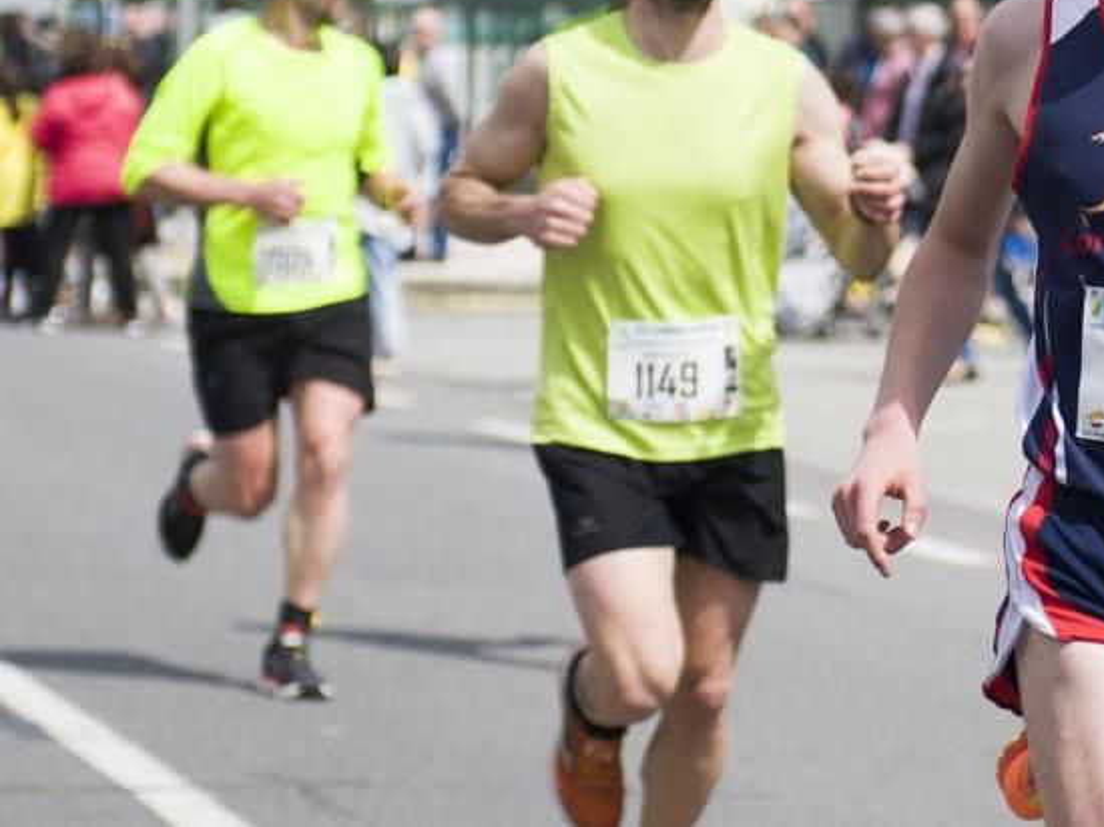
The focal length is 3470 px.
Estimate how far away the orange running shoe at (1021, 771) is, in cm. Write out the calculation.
Edge pixels: (1014, 736), (1030, 822)
Real span across the view ≈ 10.6 cm
Apparent span = √((1030 − 1014)² + (822 − 736)²) = 87 px
Distance = focal length × real span ÷ apparent span = 3470 × 10.6 ÷ 87 = 422.8 cm
